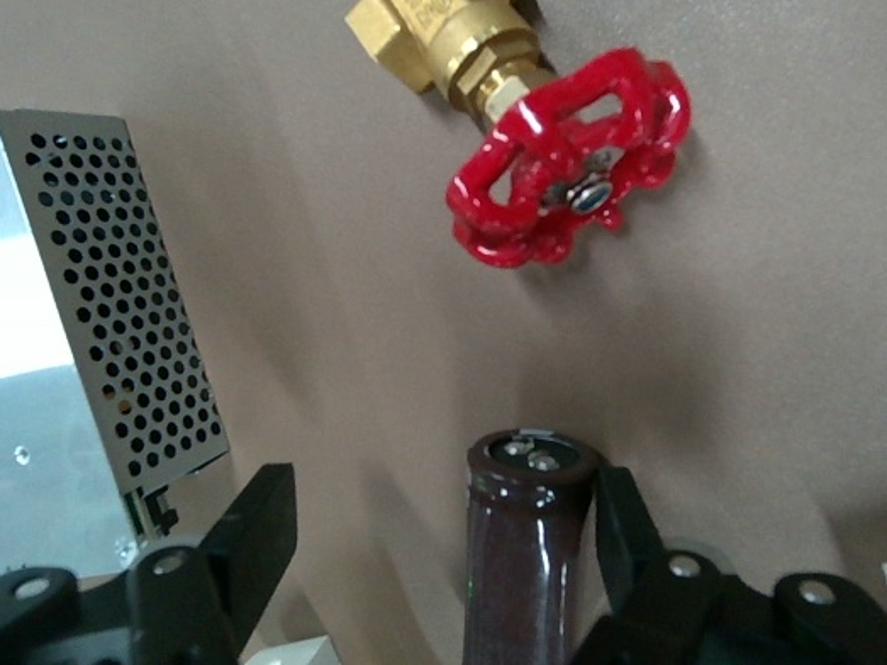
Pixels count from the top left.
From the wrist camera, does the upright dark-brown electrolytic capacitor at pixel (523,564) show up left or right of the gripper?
Right
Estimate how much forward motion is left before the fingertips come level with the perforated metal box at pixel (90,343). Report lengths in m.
0.009m
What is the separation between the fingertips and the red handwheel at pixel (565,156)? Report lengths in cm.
10.0cm
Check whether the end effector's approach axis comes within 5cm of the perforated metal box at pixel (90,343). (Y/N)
N
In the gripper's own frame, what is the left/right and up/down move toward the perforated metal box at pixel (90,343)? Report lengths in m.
Left 0.092m, up 0.041m
